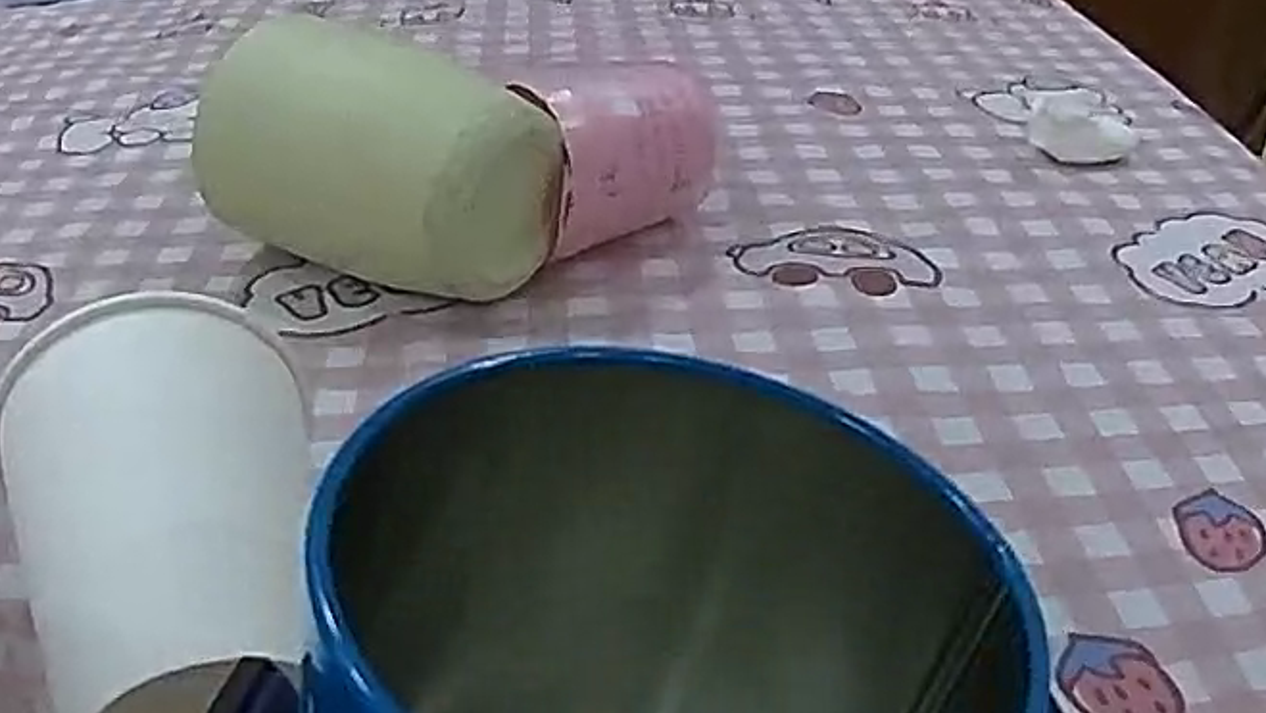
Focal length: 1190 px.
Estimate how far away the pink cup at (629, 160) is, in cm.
38.2
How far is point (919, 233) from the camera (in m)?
0.410
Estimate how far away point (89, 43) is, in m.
0.617
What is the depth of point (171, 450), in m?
0.199
